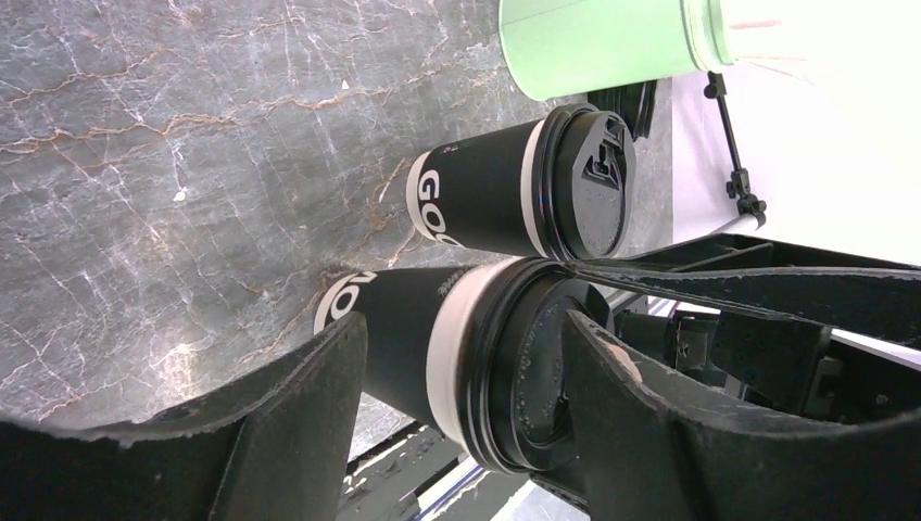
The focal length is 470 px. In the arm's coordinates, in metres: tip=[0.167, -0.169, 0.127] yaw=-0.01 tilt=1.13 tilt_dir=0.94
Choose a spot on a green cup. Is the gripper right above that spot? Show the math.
Green cup: at (583, 46)
Where the gripper would land: (264, 292)
Gap right in the picture ≈ 0.208 m
Gap up in the picture ≈ 0.162 m
Picture right, in the arm's axes = (cos(yaw), sin(yaw)) = (cos(-0.01), sin(-0.01)) = (1.000, -0.010)
Picture up, in the arm's axes = (-sin(yaw), cos(yaw)) = (0.010, 1.000)
Move = gap right * picture right + gap up * picture up = 0.208 * (1.000, -0.010) + 0.162 * (0.010, 1.000) = (0.210, 0.160) m
New position = tip + move = (0.167, -0.169) + (0.210, 0.160) = (0.377, -0.009) m
Length of the move = sqrt(0.210^2 + 0.160^2) = 0.264 m
Lined up (within 0.02 m)? 0.264 >= 0.02, so no
